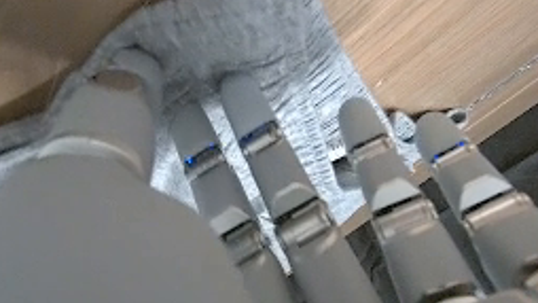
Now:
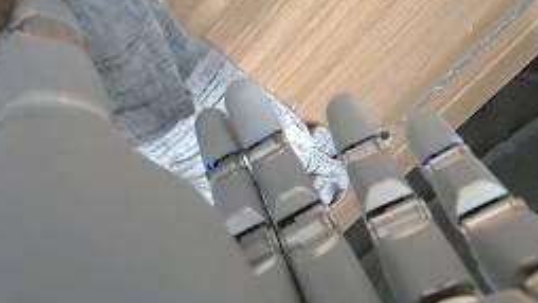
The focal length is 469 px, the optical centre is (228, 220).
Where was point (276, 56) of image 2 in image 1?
[377, 30]
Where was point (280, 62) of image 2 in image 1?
[379, 36]
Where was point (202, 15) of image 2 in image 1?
out of view
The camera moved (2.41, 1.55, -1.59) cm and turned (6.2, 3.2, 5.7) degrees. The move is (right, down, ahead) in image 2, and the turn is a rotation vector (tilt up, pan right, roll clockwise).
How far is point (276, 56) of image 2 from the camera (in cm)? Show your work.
Match in image 1: (377, 30)
Lens distortion: small, but non-square pixels can throw off triangulation
Depth by eye ≈ 24.2 cm
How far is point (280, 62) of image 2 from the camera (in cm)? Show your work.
Match in image 1: (379, 36)
Lens distortion: small, but non-square pixels can throw off triangulation
Depth by eye ≈ 25.1 cm
